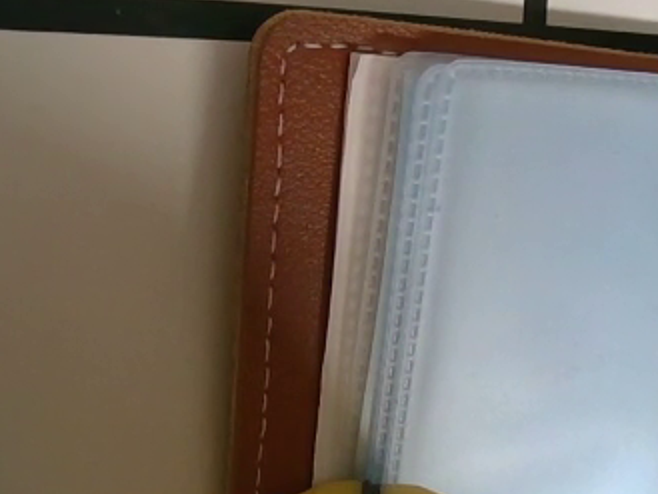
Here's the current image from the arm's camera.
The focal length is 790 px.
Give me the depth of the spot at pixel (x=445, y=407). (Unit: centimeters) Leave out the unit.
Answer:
9.5
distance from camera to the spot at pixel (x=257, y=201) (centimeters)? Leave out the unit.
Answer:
8.1
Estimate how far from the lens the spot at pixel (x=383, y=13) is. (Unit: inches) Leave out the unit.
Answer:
3.5
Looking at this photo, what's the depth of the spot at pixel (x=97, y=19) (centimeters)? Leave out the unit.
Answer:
7.6
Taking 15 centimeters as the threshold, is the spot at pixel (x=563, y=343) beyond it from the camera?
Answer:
No
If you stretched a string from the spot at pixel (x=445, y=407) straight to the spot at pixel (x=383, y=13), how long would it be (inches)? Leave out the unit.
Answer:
1.8
